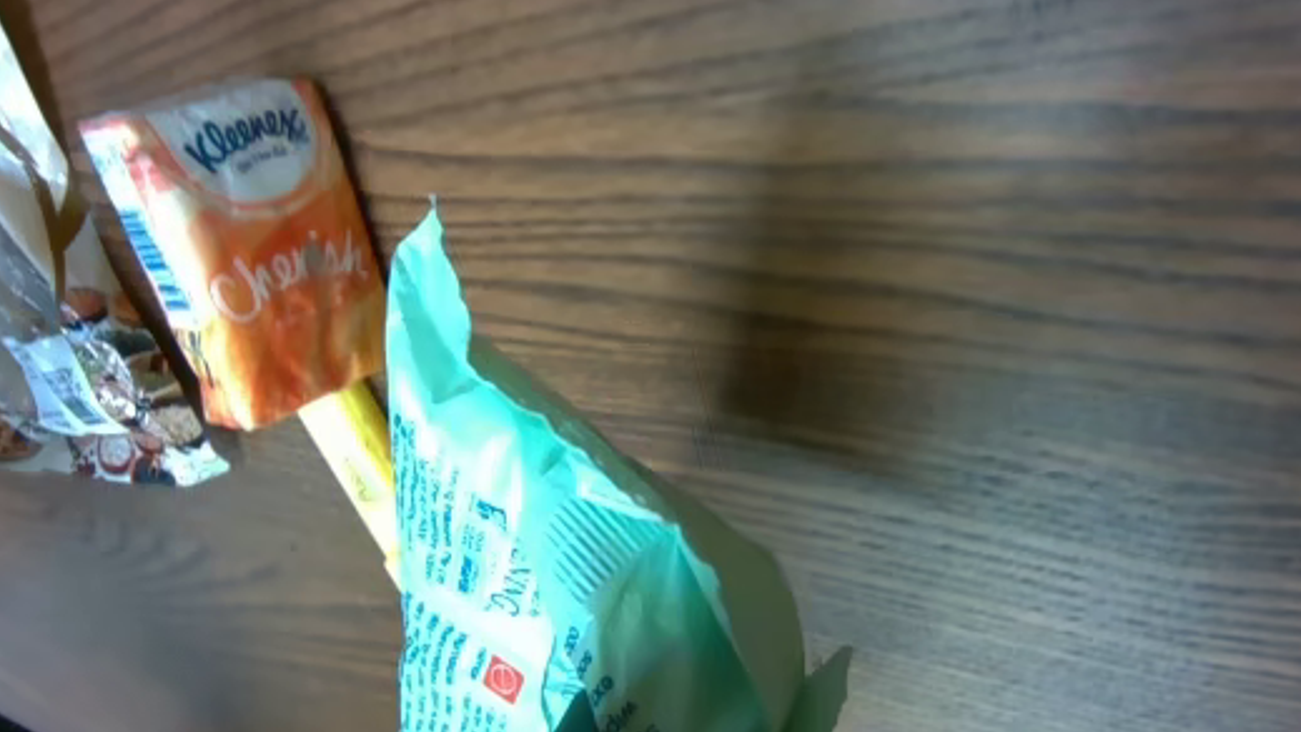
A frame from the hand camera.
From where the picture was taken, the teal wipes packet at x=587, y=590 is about 0.086 meters away.
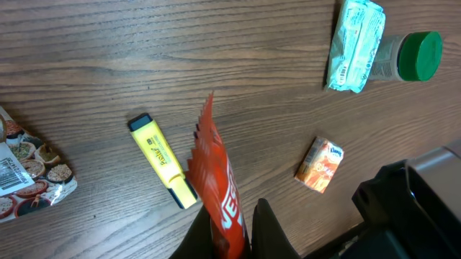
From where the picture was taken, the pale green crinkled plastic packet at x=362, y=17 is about 0.315 meters away.
